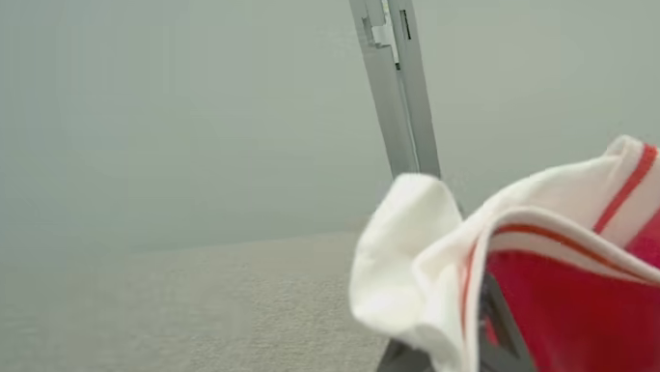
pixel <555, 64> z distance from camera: 57.1cm.
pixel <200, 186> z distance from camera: 81.1cm.
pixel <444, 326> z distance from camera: 7.3cm.
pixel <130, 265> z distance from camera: 47.3cm.
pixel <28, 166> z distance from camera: 90.0cm.
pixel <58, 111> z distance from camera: 83.0cm.
